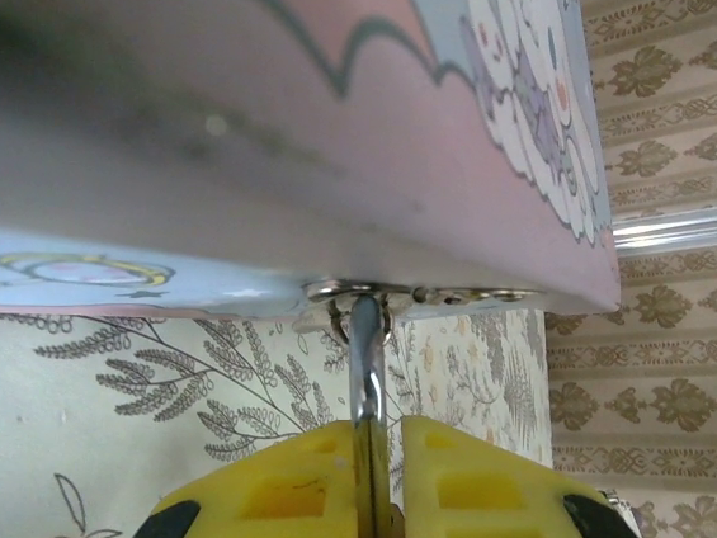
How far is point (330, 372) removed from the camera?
165mm

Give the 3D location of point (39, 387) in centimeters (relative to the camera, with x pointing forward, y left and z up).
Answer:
(8.3, 5.3, -2.0)

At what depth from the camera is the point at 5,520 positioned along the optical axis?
0.077m

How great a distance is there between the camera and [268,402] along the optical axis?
135 mm

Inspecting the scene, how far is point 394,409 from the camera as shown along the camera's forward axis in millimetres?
206

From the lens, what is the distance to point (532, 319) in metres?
0.597

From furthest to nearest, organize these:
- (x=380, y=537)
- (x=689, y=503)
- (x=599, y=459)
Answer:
(x=599, y=459) → (x=689, y=503) → (x=380, y=537)

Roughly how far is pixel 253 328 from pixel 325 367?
0.125ft

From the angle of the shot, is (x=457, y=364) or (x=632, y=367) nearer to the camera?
(x=457, y=364)

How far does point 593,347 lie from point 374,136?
0.755m

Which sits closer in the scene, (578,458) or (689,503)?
(689,503)

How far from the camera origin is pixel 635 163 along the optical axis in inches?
25.51

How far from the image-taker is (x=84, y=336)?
0.298ft

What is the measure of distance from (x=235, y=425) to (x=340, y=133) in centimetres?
10.3

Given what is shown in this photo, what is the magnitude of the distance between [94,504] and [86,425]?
0.014m

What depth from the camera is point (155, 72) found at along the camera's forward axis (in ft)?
0.096

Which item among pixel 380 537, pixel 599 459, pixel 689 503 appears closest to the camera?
pixel 380 537

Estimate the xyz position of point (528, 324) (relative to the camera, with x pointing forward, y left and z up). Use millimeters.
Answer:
(561, -195, -63)

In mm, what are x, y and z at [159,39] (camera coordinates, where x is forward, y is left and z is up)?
(29, 12, 13)

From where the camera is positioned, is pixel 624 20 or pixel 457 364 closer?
pixel 457 364

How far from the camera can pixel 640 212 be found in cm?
72.4

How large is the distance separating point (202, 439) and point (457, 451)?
0.210 feet

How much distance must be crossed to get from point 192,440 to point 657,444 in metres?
0.669
